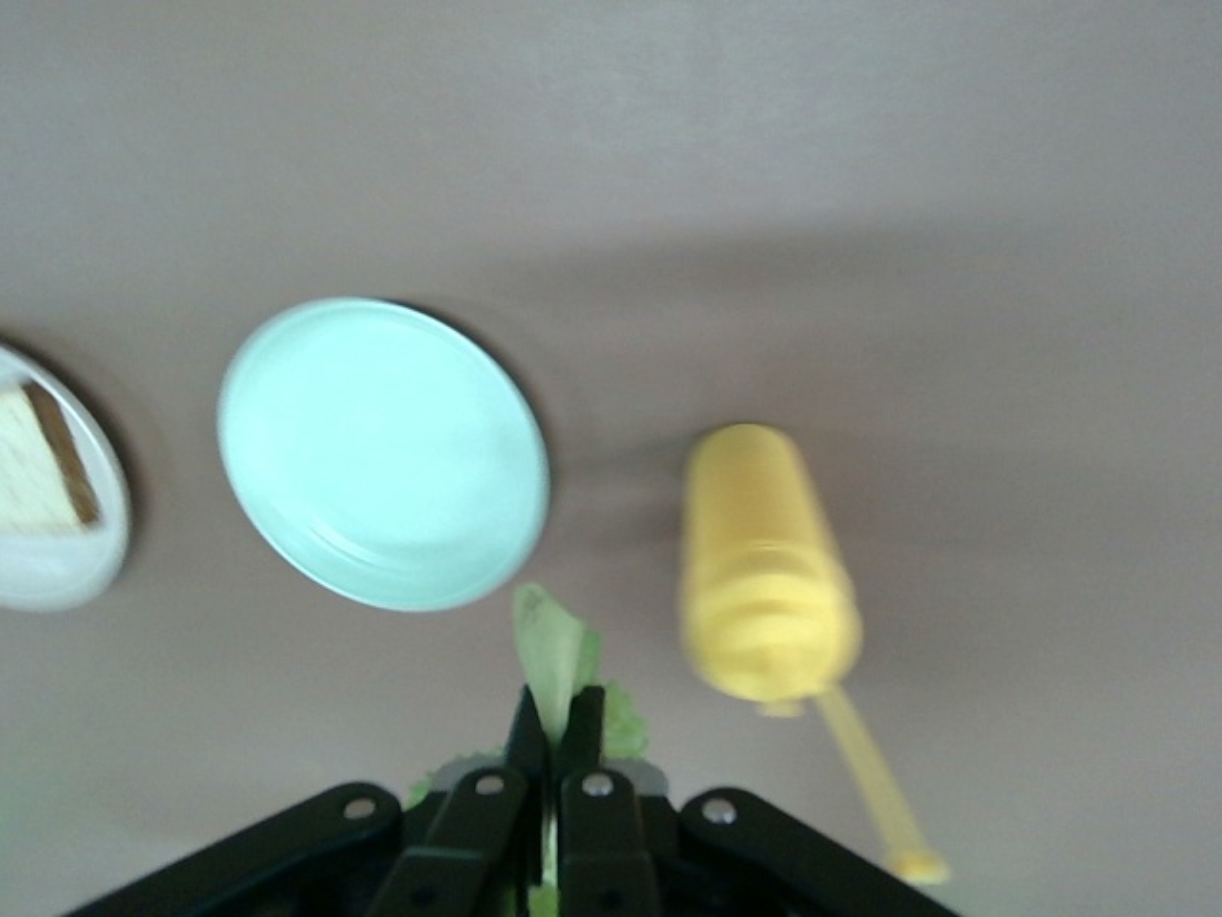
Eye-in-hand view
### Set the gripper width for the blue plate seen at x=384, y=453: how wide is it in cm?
Best guess: 20.5 cm.

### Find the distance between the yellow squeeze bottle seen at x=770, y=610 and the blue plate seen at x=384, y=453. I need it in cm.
approx 28.0 cm

